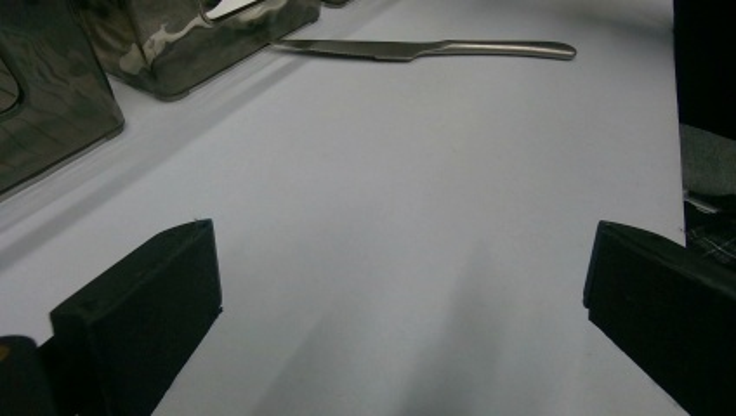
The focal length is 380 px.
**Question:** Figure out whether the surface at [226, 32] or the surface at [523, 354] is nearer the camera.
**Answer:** The surface at [523, 354] is closest.

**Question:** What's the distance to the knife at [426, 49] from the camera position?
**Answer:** The knife at [426, 49] sits about 26.9 cm away.

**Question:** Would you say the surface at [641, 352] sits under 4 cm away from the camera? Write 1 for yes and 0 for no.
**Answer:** 0

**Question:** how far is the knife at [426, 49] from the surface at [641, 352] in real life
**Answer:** 24.2 cm

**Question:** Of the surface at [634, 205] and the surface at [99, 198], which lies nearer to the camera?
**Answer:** I'd say the surface at [99, 198].

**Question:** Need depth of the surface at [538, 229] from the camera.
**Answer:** Its depth is about 17.7 cm.

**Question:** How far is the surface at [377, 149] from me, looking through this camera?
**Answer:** It's roughly 20.0 cm from the lens.

